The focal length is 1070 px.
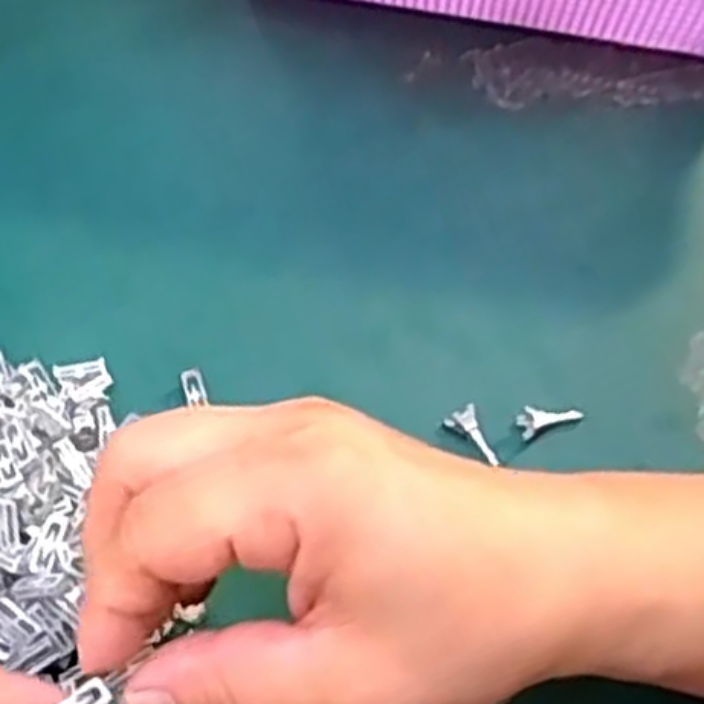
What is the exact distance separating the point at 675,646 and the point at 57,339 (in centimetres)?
20.8

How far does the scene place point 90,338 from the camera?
1.132 feet

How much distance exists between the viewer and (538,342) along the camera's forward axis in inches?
14.30

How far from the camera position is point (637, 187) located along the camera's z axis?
405 millimetres

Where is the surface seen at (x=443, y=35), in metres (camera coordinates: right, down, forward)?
(0.035, -0.125, 0.439)

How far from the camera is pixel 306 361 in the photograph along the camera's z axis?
1.132ft

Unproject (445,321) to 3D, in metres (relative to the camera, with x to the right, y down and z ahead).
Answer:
(0.030, -0.010, 0.363)

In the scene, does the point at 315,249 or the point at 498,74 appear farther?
the point at 498,74

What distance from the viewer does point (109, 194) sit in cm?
38.0

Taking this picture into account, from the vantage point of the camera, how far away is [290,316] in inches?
13.89

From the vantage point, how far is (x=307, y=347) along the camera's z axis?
0.35 metres

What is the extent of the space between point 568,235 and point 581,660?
19.2 cm

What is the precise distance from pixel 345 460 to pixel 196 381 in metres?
0.13

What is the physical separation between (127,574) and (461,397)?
0.15 meters

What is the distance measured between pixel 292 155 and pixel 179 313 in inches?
3.14

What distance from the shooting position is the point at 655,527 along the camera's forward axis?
0.24 m

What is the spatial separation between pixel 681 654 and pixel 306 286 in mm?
171

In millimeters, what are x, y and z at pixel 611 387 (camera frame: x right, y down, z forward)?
(82, 12, 354)

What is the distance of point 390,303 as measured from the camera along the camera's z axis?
0.36 m

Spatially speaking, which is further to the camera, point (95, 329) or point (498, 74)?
point (498, 74)
